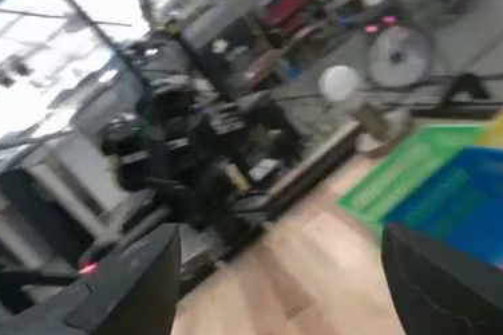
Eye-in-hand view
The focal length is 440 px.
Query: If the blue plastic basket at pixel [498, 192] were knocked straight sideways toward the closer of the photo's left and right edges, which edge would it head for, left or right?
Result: right
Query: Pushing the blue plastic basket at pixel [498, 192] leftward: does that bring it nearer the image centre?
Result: yes
